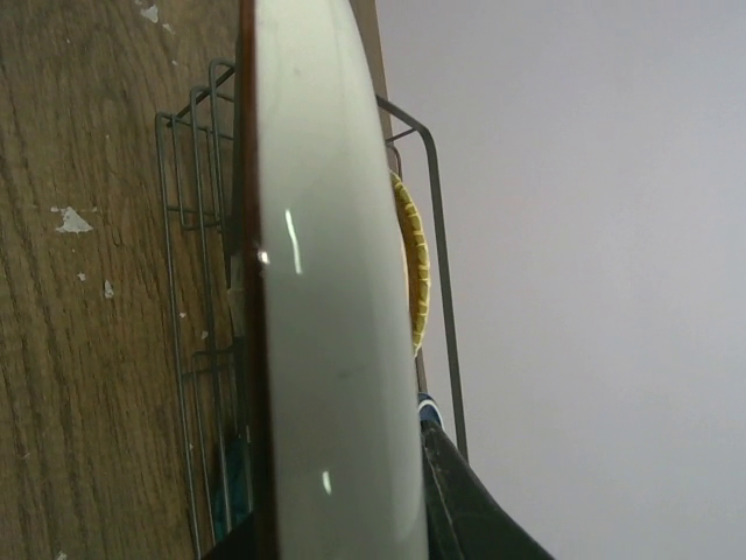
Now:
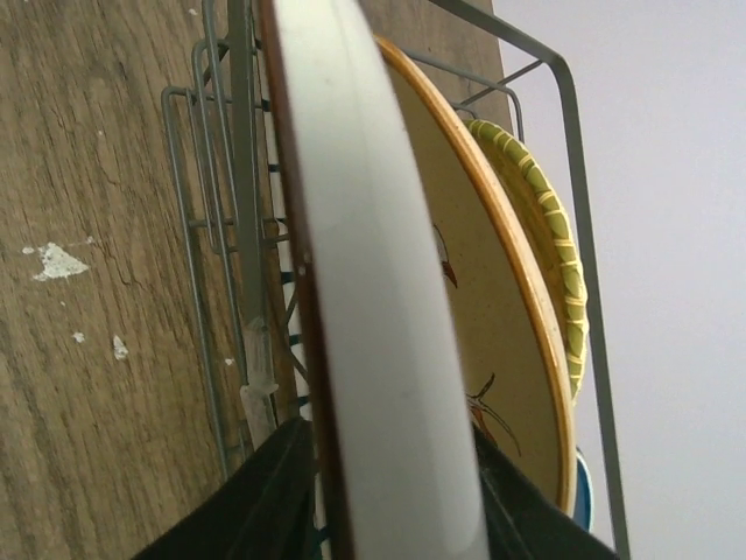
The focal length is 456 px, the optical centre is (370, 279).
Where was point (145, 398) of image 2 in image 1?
[122, 330]
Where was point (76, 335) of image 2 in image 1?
[80, 275]
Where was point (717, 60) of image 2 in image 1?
[531, 145]
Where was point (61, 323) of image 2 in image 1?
[71, 265]
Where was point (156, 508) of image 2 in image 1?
[124, 414]
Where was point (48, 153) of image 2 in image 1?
[73, 145]
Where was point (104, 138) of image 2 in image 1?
[109, 140]
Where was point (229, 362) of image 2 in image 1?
[182, 315]
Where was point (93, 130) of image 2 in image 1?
[103, 134]
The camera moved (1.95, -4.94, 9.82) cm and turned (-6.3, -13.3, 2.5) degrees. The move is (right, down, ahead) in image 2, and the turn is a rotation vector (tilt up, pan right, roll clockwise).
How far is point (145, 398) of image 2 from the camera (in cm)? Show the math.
Same point in image 1: (122, 330)
Lens distortion: small
Without the rotation = (122, 330) rotated by (6.3, 13.3, -2.5) degrees = (248, 285)
Disparity in y = 285 − 398 = -113 px
Pixels from centre = 285 − 279 = 6 px
Depth = (focal length × move down − pixels from centre × move ahead) / disparity = (456 × (-4.94) − 6 × 9.82) / (-113) = (-2252.64 − 58.92) / (-113) = -2311.56 / (-113) = 20.5 cm
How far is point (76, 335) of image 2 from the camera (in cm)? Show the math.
Same point in image 1: (80, 275)
Lens distortion: small
Without the rotation = (80, 275) rotated by (6.3, 13.3, -2.5) degrees = (210, 237)
Disparity in x = 210 − 76 = 134 px
Pixels from centre = 210 − 370 = -160 px
Depth = (focal length × move right − pixels from centre × move ahead) / disparity = (456 × 1.95 − (-160) × 9.82) / 134 = (889.2 − (-1571.2)) / 134 = 2460.4 / 134 = 18.4 cm
